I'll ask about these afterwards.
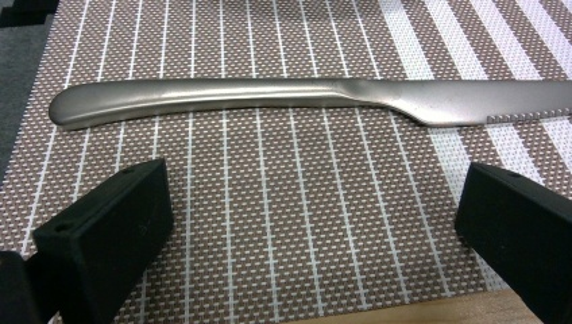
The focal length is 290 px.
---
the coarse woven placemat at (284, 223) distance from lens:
3.7 inches
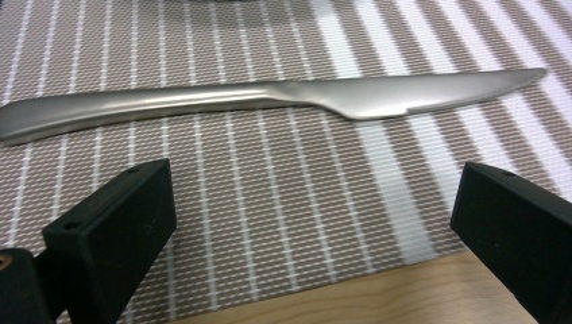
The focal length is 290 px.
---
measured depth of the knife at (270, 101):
4.7 inches
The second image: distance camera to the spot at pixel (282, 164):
4.4 inches
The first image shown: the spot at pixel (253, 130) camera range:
4.3 inches
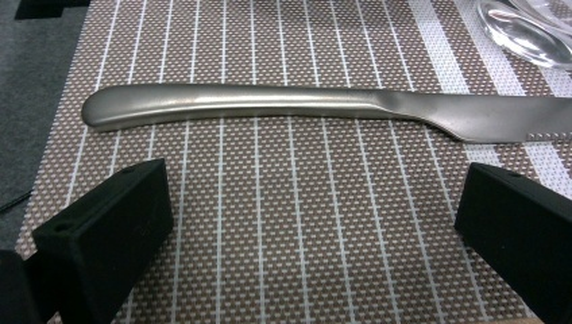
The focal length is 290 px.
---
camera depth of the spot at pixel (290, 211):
3.8 inches
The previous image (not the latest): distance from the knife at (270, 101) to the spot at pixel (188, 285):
2.9 inches
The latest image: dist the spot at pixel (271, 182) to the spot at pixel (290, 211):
0.5 inches
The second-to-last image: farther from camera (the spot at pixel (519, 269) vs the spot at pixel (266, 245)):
The spot at pixel (266, 245)
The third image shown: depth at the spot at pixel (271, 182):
4.0 inches
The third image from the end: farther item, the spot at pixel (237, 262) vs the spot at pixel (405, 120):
The spot at pixel (405, 120)
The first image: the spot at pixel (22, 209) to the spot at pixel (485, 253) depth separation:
0.8 inches
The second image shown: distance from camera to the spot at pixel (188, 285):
3.7 inches
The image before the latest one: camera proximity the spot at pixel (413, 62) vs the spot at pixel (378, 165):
The spot at pixel (378, 165)
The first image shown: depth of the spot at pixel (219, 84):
4.4 inches
